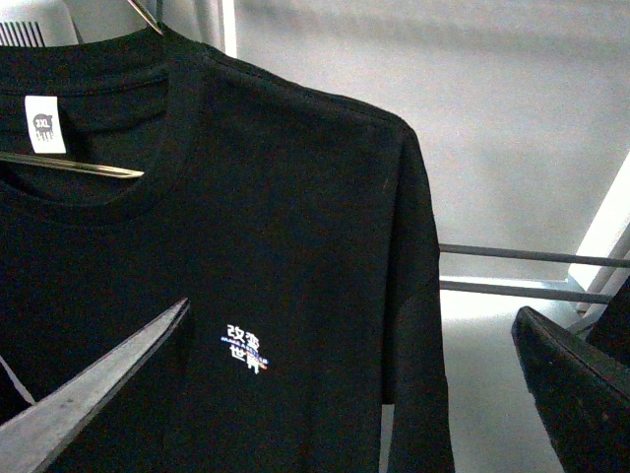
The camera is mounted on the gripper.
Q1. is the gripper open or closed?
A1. the gripper is open, with its two fingers spread wide apart.

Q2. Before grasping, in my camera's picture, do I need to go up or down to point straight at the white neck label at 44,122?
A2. Up

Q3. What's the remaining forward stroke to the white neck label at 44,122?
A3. 6.6 inches

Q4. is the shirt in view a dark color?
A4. yes, the shirt is black.

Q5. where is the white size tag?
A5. it's on the inside of the shirt's collar, at the back of the neck.

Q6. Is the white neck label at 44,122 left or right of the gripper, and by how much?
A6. 7.0 inches to the left

